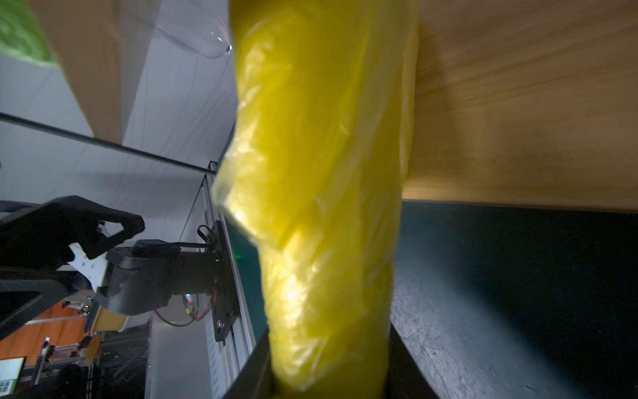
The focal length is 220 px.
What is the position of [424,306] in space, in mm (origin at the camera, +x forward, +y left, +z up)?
(144, -66, -66)

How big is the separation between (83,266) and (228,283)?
0.605ft

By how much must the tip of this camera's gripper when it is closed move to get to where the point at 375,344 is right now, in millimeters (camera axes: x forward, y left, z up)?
(-36, -13, 14)

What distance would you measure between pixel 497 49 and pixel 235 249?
371 mm

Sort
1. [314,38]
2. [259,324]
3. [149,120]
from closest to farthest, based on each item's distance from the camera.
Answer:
[314,38]
[259,324]
[149,120]

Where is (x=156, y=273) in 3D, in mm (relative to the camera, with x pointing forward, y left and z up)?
(301, 224, -97)

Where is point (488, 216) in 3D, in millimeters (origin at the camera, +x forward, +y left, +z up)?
(129, -96, -11)

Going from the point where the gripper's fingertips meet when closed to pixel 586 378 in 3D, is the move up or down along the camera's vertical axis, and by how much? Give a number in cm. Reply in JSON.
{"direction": "down", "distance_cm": 2.1}

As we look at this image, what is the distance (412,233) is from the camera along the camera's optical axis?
15.9 cm

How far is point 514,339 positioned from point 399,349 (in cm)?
8.1

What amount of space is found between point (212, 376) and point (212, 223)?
25.4 cm

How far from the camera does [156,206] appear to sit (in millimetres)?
640

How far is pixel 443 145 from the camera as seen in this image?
150 millimetres

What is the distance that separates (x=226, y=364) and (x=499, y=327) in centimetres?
32.8

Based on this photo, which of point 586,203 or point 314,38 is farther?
point 586,203

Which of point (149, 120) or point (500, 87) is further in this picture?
point (149, 120)

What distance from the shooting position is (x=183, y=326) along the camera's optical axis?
455mm

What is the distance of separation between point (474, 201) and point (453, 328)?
0.071m

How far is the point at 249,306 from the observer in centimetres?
29.7

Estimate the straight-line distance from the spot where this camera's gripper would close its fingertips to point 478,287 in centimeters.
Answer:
9.3

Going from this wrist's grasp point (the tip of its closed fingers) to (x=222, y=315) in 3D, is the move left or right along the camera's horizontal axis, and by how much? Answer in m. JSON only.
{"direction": "left", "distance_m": 0.147}

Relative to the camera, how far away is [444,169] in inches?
5.84

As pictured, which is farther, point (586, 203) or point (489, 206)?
point (489, 206)

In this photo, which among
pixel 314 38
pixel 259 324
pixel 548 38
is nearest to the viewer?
pixel 314 38

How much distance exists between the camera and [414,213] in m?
0.161

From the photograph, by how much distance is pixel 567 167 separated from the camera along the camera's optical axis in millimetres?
106

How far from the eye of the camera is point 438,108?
15.5cm
